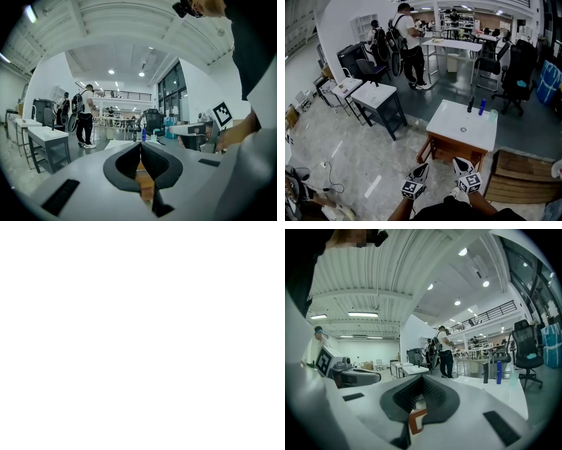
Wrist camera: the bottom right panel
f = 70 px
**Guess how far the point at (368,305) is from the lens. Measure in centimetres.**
169.9cm

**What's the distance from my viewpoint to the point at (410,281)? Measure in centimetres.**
128.4cm

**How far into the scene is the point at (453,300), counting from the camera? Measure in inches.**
202.2in

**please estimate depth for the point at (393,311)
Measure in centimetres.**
234.2cm

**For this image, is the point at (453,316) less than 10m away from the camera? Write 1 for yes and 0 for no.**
1

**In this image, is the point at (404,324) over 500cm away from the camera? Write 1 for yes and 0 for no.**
0

